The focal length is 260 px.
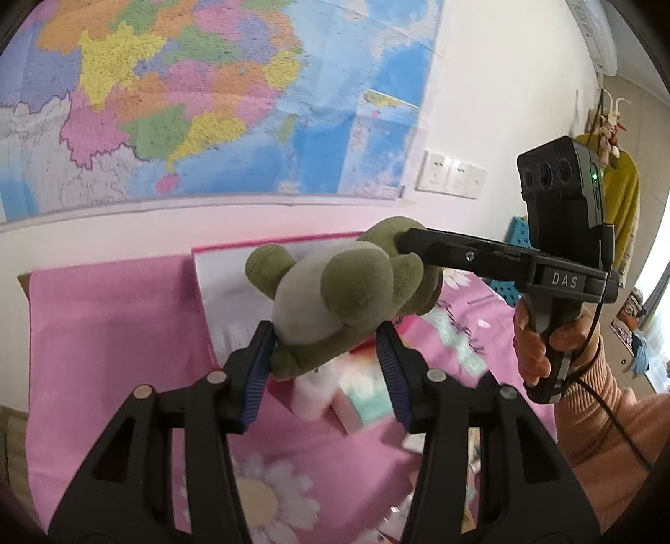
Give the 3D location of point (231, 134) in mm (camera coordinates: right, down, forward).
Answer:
(-121, -165, 283)

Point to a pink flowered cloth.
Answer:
(104, 317)

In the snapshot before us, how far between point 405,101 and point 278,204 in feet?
0.908

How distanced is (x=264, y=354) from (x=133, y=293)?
0.343 meters

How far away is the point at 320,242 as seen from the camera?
39.2cm

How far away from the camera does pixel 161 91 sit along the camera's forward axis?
0.667 ft

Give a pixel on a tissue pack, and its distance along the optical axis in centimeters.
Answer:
(359,397), 23.5 centimeters

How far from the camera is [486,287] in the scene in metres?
0.565

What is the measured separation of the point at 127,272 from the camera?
303mm

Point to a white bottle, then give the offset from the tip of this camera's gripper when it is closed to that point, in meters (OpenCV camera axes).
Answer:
(312, 397), offset (-0.013, 0.089, 0.086)

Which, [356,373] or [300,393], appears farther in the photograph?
[356,373]

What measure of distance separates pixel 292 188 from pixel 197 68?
0.737ft

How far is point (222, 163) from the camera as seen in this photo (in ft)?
0.983

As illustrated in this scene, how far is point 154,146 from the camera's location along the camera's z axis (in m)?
0.241

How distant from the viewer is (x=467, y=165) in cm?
50.3

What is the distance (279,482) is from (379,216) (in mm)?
459

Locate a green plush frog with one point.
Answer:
[339,288]

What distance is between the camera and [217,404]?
6.5 cm

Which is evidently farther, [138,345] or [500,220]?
[500,220]

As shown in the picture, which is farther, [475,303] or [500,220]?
[500,220]

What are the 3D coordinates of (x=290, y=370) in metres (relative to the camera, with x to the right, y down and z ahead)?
(-0.016, 0.048, 0.108)

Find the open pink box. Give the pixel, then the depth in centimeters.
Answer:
(218,301), 34.4 centimeters
